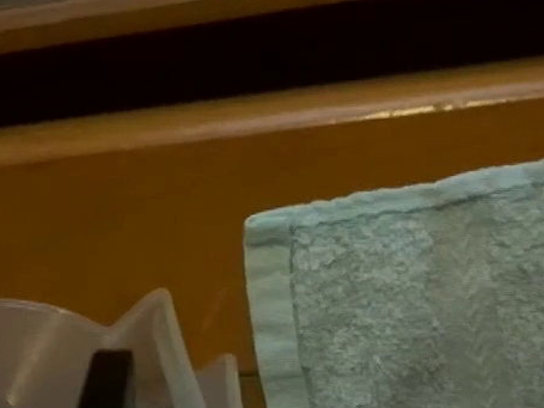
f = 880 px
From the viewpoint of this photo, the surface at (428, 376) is 26.8 centimeters away.
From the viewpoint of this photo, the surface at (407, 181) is 26.5 centimeters away.
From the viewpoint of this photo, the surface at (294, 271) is 26.0 centimeters away.
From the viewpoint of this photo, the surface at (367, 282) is 26.0 centimeters away.
